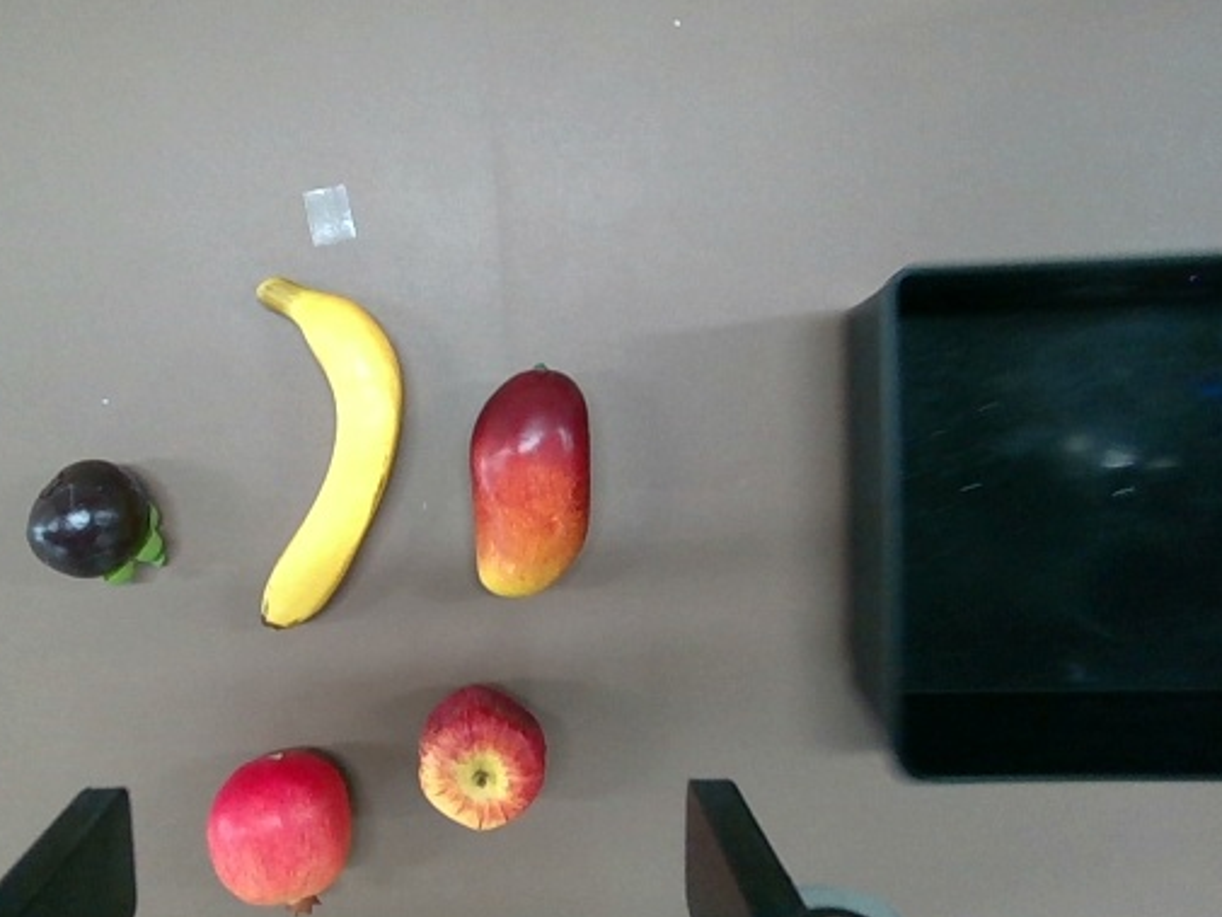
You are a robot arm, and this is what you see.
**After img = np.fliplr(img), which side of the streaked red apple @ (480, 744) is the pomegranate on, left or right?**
right

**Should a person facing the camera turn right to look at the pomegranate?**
yes

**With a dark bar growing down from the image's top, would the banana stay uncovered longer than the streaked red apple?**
no

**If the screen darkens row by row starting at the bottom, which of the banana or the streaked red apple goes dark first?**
the streaked red apple

